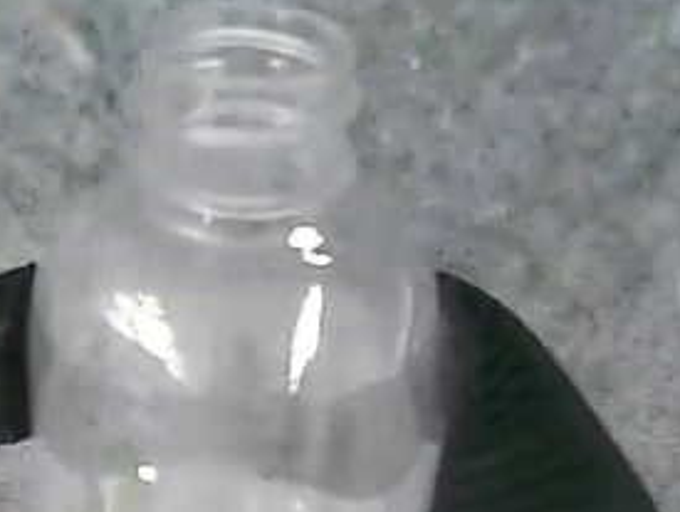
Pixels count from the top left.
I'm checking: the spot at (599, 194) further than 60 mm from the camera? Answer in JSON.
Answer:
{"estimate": true}
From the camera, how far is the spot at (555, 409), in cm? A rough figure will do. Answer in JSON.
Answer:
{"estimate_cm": 11}
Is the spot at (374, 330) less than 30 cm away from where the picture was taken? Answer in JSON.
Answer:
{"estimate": true}
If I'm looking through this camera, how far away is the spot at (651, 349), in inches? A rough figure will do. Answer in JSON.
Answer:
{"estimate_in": 6}
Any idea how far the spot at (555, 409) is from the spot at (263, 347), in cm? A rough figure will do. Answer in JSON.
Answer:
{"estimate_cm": 3}
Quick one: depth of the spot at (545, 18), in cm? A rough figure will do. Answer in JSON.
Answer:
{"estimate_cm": 12}
